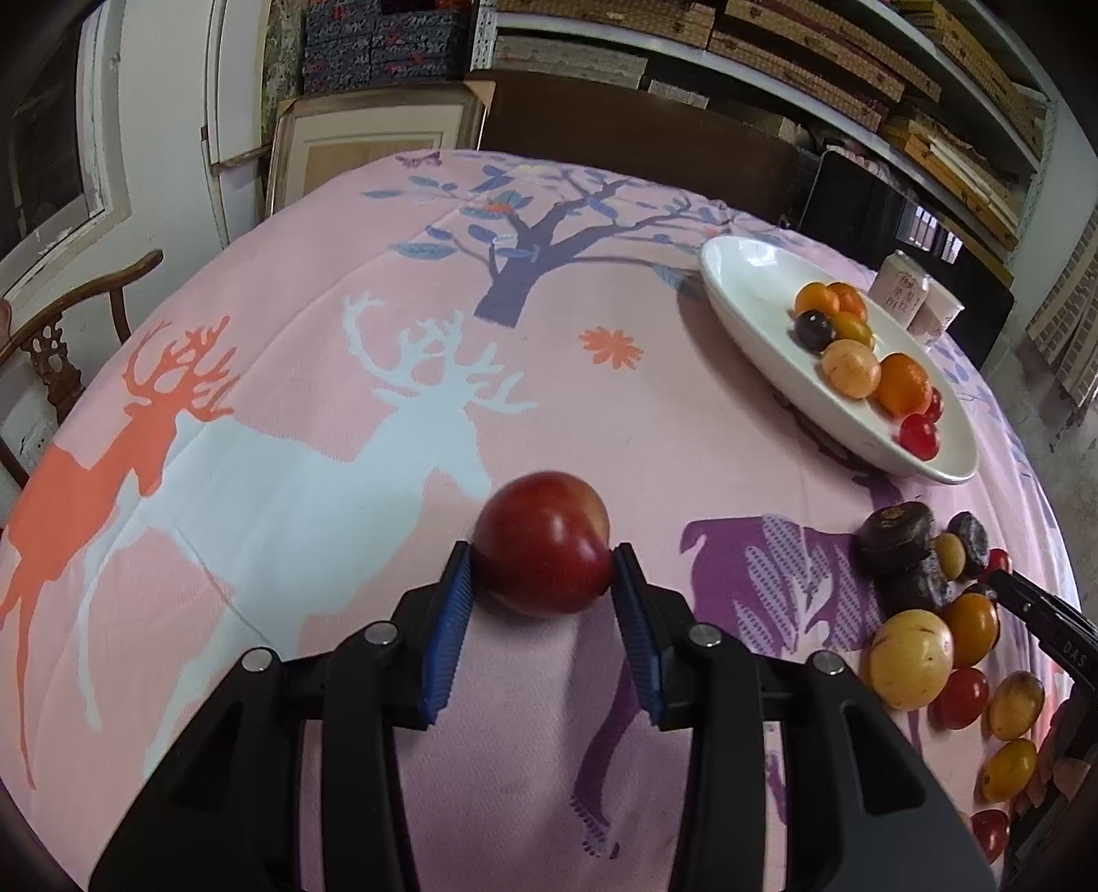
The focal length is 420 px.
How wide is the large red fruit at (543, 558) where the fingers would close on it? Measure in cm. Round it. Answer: 4 cm
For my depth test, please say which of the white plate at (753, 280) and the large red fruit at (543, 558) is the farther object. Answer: The white plate
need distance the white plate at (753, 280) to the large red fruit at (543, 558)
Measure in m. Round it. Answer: 0.29 m
